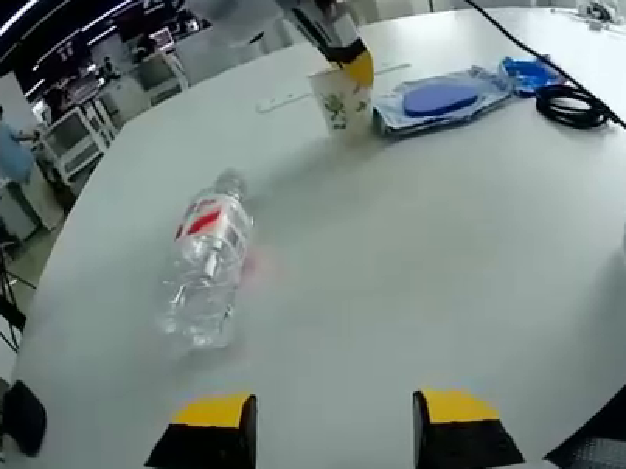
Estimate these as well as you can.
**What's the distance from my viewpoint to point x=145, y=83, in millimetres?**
2386 millimetres

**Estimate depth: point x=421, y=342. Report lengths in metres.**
0.181 metres

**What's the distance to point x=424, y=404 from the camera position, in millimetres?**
93 millimetres

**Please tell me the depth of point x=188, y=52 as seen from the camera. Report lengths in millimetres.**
1077 millimetres

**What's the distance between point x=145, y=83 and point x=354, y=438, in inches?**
120.5 inches

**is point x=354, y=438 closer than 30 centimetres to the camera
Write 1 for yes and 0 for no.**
1

